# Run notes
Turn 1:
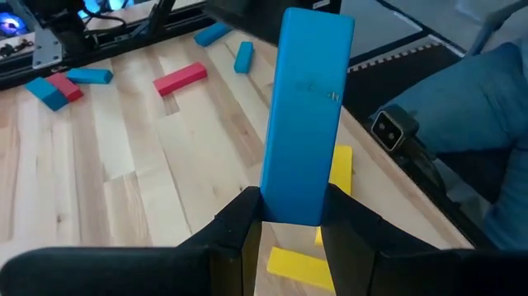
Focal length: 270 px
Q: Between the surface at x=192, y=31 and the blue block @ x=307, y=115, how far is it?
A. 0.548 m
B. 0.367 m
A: A. 0.548 m
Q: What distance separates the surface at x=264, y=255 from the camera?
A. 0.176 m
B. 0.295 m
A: B. 0.295 m
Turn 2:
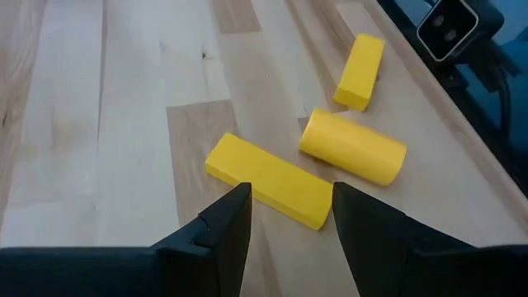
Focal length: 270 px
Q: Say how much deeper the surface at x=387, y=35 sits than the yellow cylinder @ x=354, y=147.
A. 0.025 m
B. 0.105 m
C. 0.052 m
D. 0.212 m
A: B. 0.105 m
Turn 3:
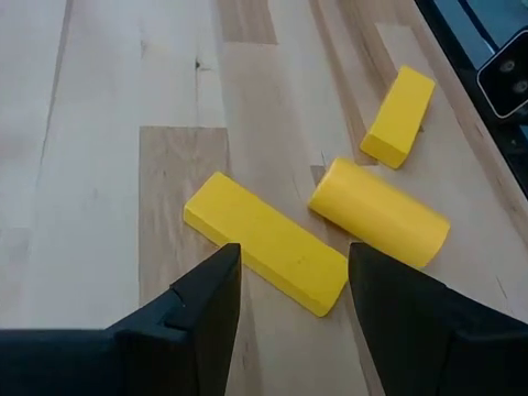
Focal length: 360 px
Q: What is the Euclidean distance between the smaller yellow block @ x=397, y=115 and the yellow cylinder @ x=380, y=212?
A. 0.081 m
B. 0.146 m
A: A. 0.081 m
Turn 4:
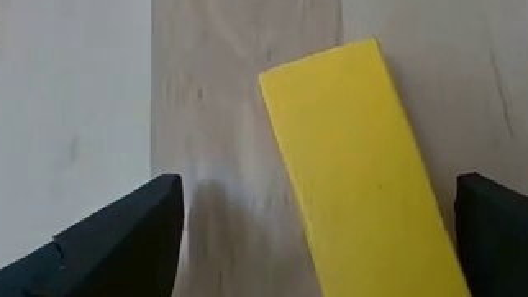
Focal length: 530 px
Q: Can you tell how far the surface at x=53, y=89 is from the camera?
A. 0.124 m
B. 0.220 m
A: A. 0.124 m
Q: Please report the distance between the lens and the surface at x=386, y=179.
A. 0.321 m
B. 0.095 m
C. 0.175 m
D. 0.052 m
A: B. 0.095 m
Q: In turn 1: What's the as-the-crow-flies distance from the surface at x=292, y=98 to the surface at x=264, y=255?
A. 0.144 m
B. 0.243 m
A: B. 0.243 m
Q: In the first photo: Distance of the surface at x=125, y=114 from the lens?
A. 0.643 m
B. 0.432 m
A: B. 0.432 m
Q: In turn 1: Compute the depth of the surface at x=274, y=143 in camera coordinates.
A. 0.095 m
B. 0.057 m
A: A. 0.095 m
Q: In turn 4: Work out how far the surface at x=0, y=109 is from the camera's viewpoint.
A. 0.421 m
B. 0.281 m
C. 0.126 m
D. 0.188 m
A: C. 0.126 m
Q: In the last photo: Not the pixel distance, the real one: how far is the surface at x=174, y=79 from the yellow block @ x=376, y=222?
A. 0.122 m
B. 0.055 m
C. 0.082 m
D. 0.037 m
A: B. 0.055 m
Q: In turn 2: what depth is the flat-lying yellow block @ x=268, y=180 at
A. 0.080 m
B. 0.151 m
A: B. 0.151 m
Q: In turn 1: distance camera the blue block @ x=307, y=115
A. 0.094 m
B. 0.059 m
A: A. 0.094 m
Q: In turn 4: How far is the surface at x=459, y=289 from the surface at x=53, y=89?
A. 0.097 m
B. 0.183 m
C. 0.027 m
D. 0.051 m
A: A. 0.097 m
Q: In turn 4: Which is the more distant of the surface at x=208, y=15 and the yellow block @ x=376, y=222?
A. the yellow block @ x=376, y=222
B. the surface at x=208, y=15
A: B. the surface at x=208, y=15
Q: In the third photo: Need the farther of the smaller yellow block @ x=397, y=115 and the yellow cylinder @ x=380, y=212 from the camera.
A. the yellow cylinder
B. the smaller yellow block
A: B. the smaller yellow block
